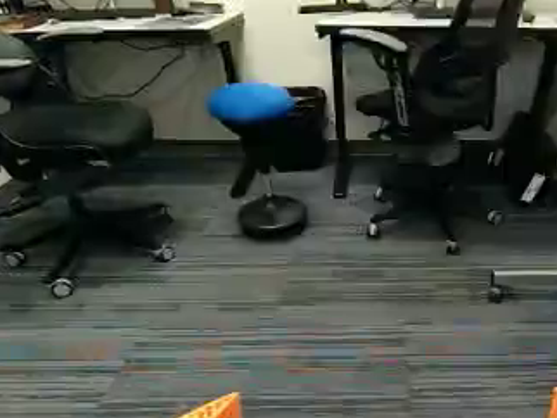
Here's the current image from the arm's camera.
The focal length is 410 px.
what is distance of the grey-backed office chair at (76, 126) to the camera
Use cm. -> 170.3cm.
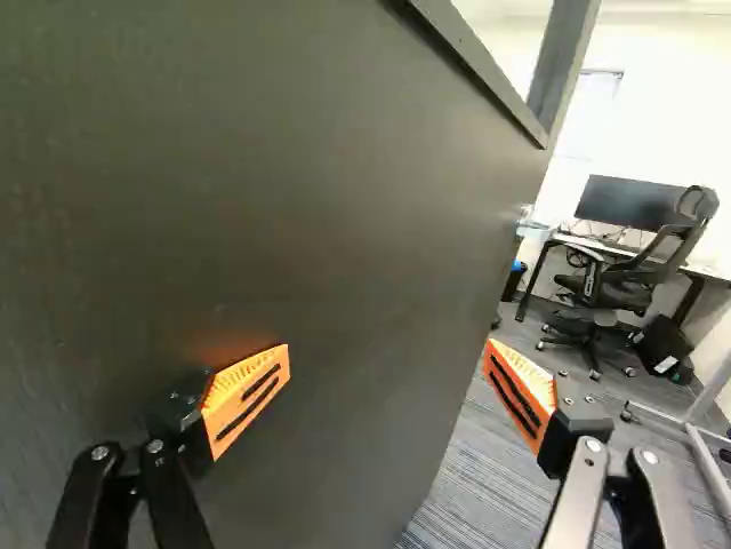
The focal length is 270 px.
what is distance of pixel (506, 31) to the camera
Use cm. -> 241.3cm.
